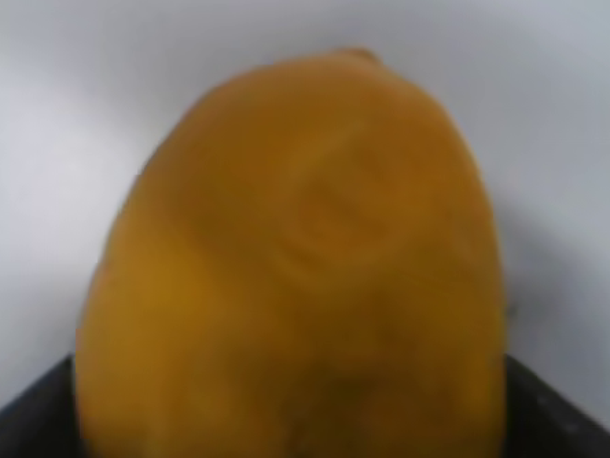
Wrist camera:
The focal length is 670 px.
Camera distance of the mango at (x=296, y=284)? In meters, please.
0.082 m
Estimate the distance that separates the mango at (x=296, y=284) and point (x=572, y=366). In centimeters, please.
8.2 cm
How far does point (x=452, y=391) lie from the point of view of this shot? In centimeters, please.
8.8 cm
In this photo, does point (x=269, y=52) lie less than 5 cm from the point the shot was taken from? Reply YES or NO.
NO
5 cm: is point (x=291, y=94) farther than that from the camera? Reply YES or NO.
YES
